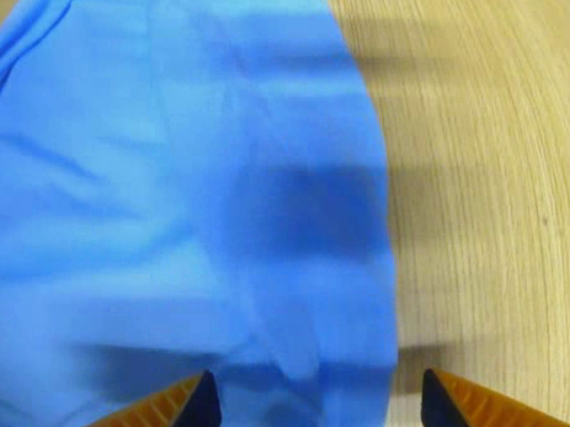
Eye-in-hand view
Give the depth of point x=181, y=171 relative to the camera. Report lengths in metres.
0.161 m, roughly.
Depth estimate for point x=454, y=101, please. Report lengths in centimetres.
The depth is 17.4 cm.
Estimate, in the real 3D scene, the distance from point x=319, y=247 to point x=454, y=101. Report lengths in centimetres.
Looks like 10.6 cm.
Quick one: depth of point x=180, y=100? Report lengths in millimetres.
Maybe 170 mm.
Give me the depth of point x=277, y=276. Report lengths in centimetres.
The camera is 14.7 cm from point x=277, y=276.
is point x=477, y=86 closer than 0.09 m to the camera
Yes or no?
no
